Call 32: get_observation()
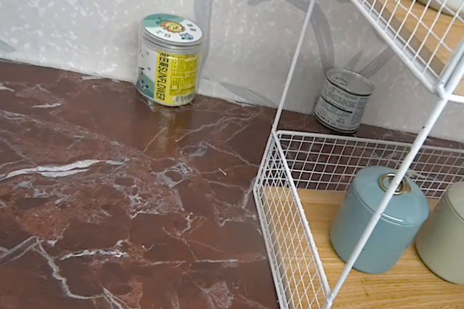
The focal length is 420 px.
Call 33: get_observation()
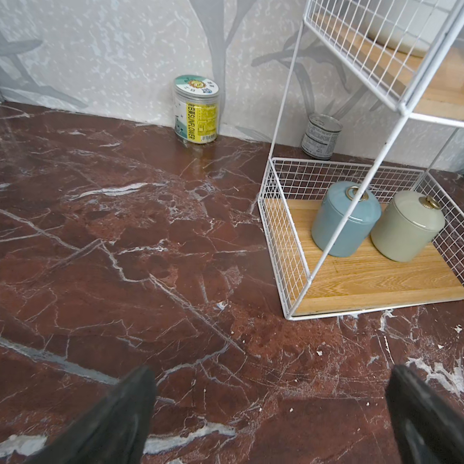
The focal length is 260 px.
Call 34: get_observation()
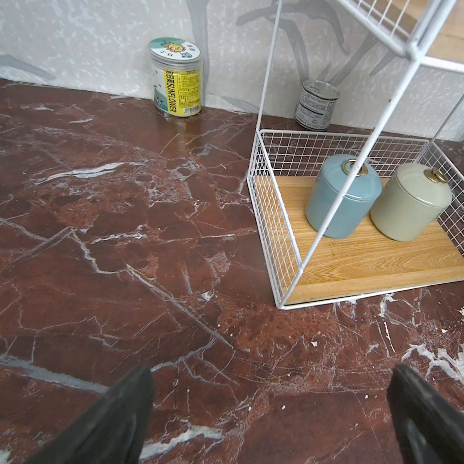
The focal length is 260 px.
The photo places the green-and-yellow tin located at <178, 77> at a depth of 41 centimeters.
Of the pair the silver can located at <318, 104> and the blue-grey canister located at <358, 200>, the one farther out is the silver can.
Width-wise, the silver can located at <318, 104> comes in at 7 centimeters.
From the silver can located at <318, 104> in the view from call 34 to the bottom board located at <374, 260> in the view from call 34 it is 30 centimeters.
